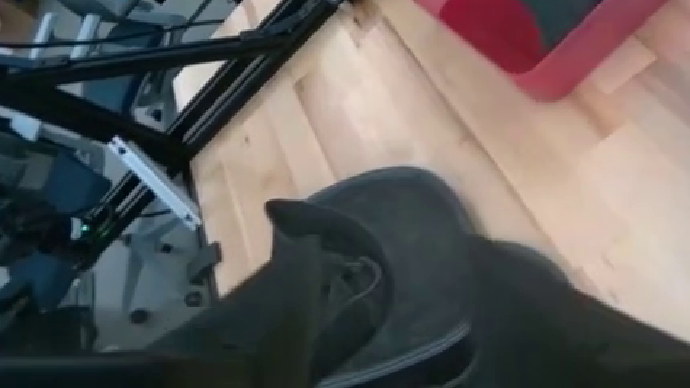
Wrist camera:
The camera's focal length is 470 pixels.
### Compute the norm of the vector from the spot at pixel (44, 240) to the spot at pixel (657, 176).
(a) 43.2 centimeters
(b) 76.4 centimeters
b

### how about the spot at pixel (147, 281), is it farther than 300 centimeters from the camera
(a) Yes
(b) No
b

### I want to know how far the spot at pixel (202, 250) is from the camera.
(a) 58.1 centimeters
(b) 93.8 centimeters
a

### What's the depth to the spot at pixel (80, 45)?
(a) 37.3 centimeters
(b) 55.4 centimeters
b

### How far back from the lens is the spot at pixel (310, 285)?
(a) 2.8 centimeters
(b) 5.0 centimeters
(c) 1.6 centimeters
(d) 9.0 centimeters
d

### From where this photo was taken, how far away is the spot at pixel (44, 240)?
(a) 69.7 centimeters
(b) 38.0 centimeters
a

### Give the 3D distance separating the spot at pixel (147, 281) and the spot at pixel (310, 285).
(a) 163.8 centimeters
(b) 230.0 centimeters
b

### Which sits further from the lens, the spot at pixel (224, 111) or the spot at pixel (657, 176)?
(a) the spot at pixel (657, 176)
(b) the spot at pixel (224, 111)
b

